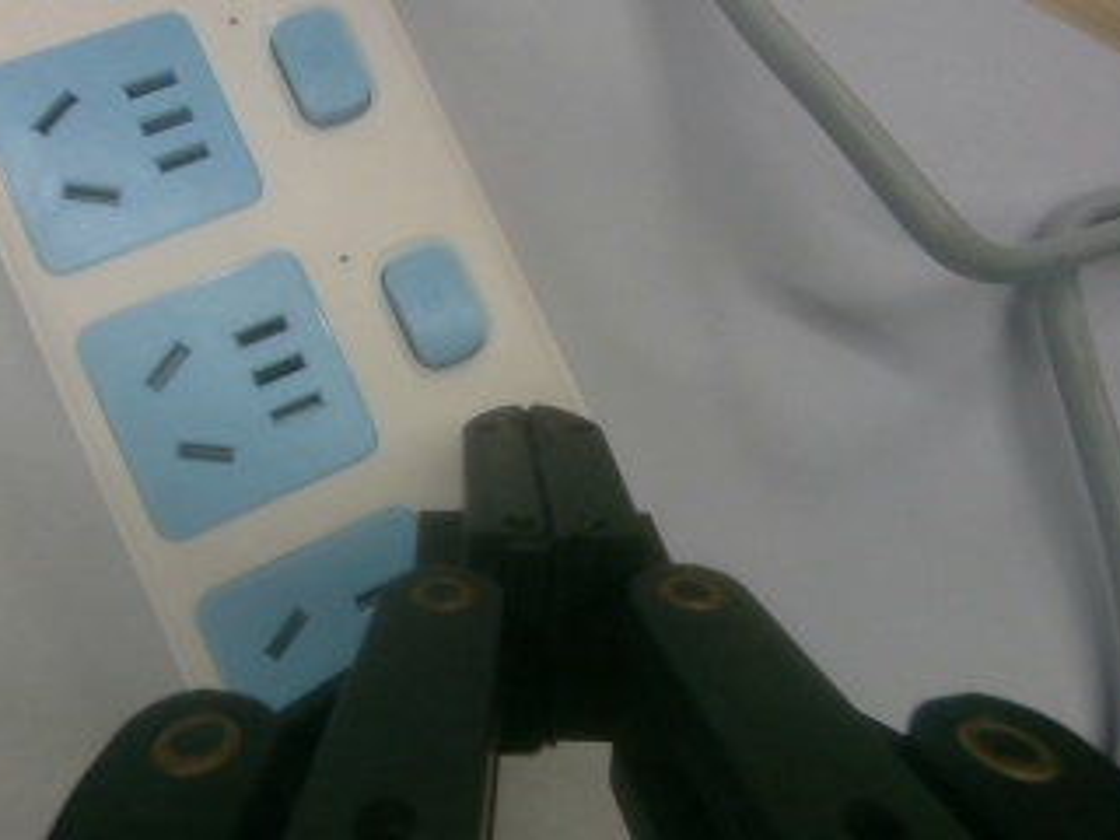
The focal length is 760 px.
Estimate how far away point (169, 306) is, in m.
0.111
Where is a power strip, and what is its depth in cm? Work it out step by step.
Location: (271, 285)
Edge pixels: (57, 378), (476, 193)
Apparent size = sqrt((476 - 57)^2 + (378 - 193)^2) = 458 px
Actual size ≈ 6.8 cm
Depth = focal length * actual size / apparent size = 760 * 6.8 / 458 = 11.3 cm
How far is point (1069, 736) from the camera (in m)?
0.056
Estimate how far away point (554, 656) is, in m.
0.079
